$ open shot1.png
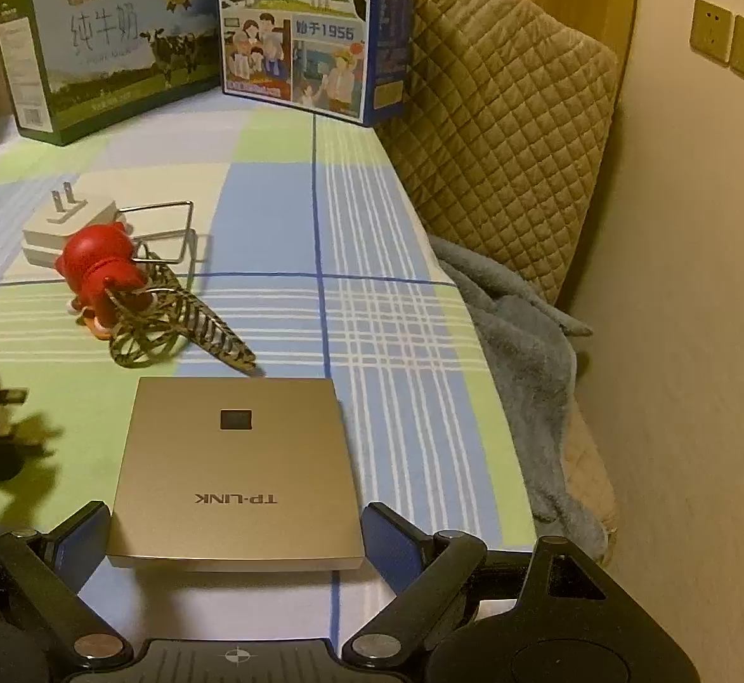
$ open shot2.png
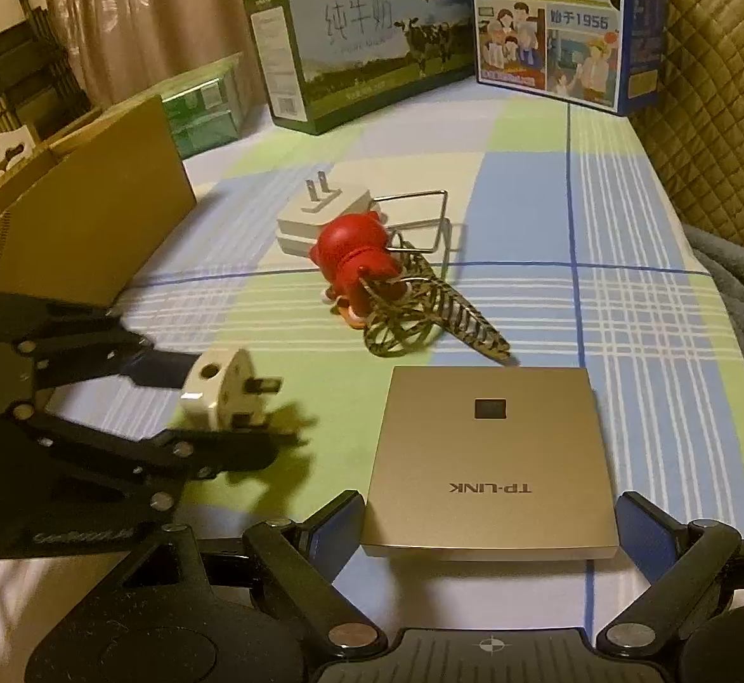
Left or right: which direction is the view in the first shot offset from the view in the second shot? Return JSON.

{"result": "right"}

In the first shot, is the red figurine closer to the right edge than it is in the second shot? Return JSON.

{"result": "no"}

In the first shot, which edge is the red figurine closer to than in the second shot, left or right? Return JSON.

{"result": "left"}

